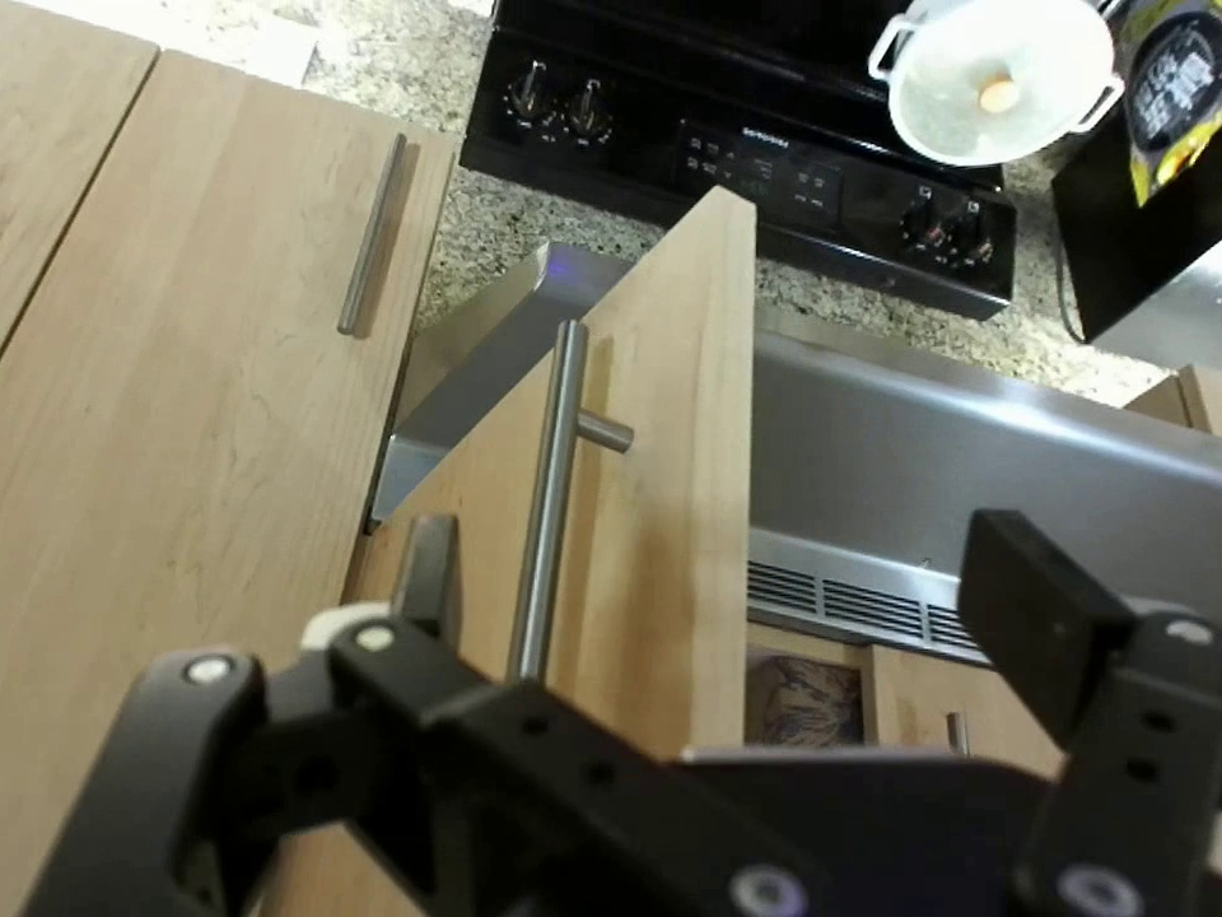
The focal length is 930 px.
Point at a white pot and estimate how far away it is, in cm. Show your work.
Pixel: (1003, 80)
Endpoints: (889, 83), (1123, 83)
Size in pixels = 1123 − 889 = 234 px
Actual size ≈ 28.9 cm
Depth = focal length × actual size ÷ size in pixels = 930 × 28.9 ÷ 234 = 114.9 cm
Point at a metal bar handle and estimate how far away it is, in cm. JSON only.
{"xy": [399, 148], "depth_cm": 78.7}
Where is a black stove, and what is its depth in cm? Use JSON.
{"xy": [653, 99], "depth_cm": 123.3}
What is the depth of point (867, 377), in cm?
61.7
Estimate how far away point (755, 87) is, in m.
1.295
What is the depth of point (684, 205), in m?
1.188
